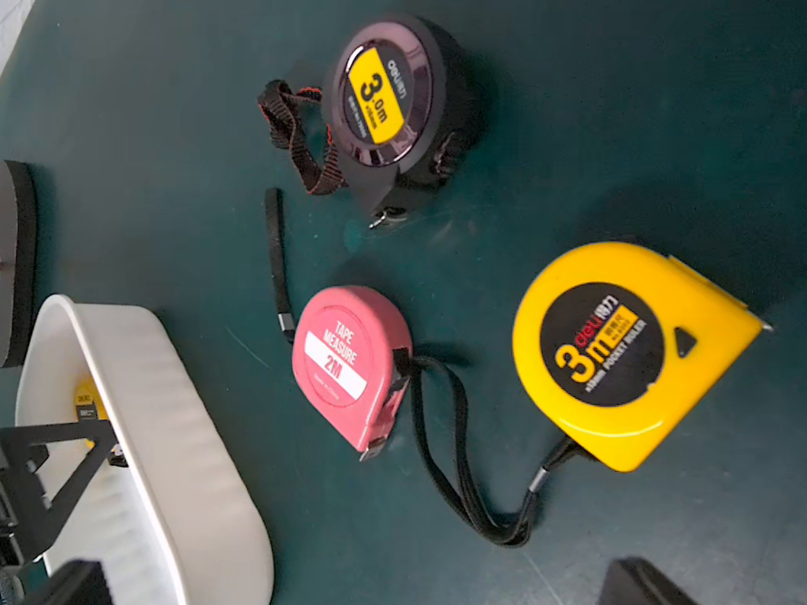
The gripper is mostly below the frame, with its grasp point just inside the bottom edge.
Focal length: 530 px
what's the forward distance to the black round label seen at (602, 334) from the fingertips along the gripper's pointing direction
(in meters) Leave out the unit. 0.07
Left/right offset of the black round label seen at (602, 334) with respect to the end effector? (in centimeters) 8 to the right
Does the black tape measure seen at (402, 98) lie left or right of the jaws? right
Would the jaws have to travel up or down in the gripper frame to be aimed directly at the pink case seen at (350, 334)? down
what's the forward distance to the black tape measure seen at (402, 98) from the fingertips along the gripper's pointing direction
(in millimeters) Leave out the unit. 142
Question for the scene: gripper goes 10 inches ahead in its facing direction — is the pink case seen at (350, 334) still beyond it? no
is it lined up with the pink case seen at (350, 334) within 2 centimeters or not no
